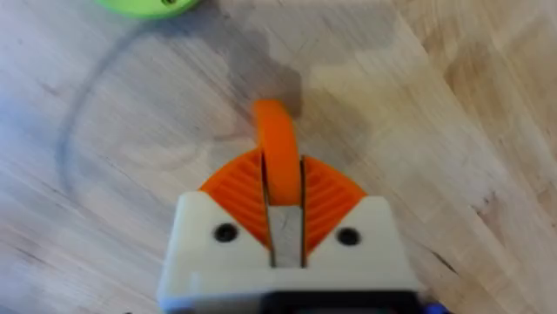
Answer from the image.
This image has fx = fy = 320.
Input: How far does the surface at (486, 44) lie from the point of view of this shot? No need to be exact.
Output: Approximately 26 cm
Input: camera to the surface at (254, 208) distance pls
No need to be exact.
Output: Approximately 16 cm
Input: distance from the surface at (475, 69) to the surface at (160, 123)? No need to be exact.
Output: Approximately 26 cm
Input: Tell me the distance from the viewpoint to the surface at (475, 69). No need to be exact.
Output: Approximately 26 cm
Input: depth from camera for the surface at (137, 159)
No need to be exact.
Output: Approximately 24 cm
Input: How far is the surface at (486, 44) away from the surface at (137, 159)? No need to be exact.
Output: Approximately 29 cm
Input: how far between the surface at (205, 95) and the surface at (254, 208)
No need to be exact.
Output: Approximately 11 cm
